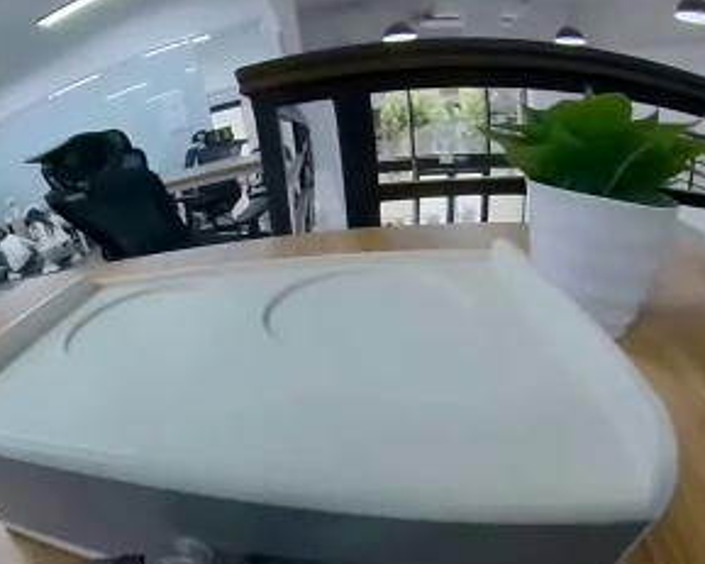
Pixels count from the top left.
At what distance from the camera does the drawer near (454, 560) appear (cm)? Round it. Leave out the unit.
8

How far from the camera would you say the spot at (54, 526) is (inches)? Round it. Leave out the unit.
4

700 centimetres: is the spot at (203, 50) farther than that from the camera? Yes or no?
no

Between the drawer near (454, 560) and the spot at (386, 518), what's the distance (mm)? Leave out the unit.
25

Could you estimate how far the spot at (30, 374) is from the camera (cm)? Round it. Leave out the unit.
11

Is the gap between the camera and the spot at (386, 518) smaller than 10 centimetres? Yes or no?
yes

